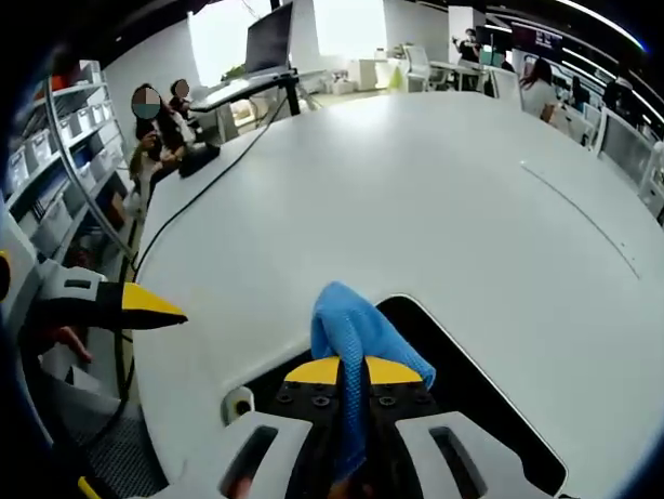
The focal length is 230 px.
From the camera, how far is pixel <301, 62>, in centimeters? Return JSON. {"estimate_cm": 328}
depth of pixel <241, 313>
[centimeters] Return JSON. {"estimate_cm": 17}
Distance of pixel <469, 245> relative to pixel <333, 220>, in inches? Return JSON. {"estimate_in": 5}
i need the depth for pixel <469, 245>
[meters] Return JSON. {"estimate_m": 0.18}
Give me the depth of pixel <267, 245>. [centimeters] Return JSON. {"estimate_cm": 21}
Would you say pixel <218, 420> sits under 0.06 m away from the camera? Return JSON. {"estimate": false}
